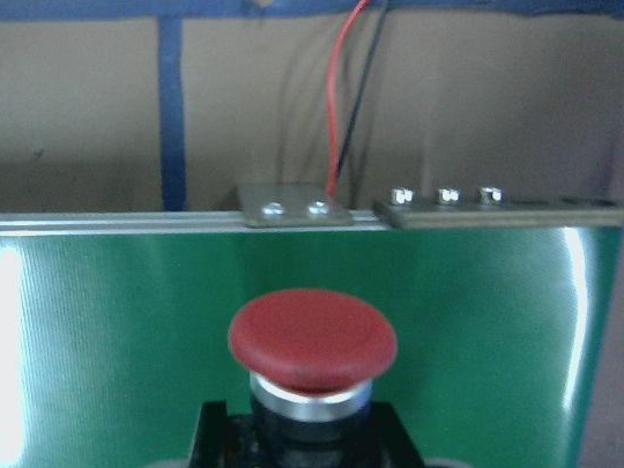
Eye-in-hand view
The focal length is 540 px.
The span of the red button seen at (312, 340) from edge to edge is 4.1 cm.
The camera sees the red button seen at (312, 340) at a depth of 12.8 cm.
